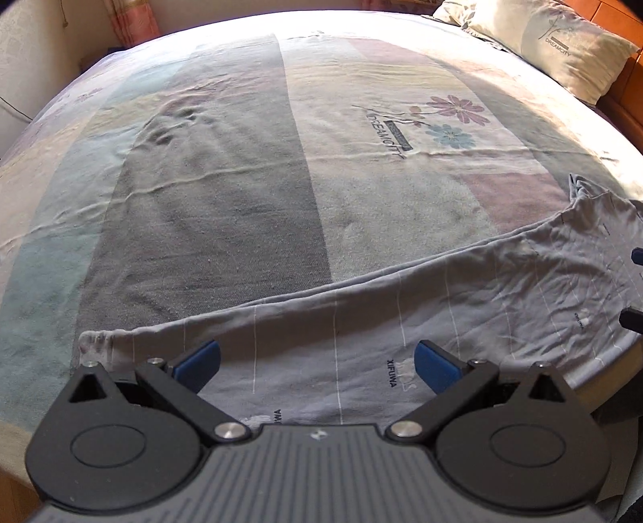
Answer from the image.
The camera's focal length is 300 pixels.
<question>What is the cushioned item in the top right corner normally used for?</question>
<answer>Resting your head on</answer>
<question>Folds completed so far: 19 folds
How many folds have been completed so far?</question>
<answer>So far, 19 folds have been completed.</answer>
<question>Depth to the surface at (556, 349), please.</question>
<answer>18.8 centimetres.</answer>
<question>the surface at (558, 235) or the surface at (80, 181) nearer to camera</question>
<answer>The surface at (558, 235).</answer>
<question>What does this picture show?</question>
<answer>A two-fingered gripper is held in front of a bed with a patchwork-patterned cover and a grey cloth lying along its near edge.</answer>
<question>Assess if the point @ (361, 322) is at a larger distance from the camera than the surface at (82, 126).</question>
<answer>Nope.</answer>
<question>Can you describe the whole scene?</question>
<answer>A bed with a large checked cover in grey, pale blue, pink and cream fills most of the view, with a pillow by the orange-brown headboard. A grey cloth with thin pale lines lies across the near side of the bed. The dark gripper with blue fingertip pads is at the bottom, and sunlight falls across parts of the bed.</answer>
